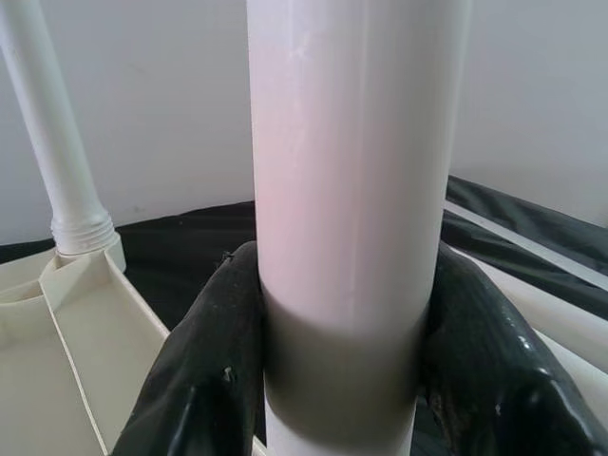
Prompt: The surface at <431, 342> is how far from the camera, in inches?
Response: 2.6 inches

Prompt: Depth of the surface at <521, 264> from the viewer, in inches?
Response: 14.1 inches

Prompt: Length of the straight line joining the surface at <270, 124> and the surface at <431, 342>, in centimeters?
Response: 4.6 centimeters

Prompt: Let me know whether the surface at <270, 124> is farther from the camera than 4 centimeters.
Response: yes

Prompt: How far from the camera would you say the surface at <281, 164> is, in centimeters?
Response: 6.3 centimeters

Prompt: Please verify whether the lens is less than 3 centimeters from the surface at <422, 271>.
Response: no

